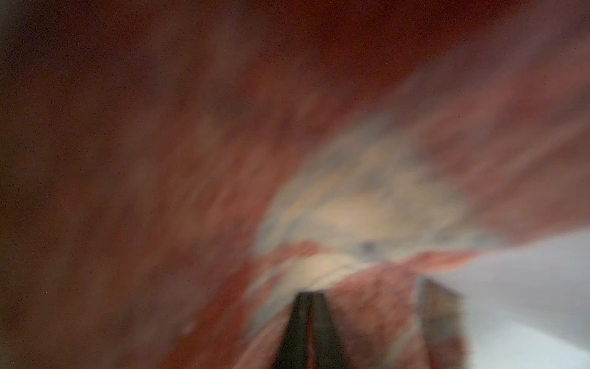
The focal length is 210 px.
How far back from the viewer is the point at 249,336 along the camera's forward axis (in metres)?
0.101

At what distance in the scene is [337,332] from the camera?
2.99 inches

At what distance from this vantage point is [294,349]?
2.54 inches

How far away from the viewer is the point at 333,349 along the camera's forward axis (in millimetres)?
64
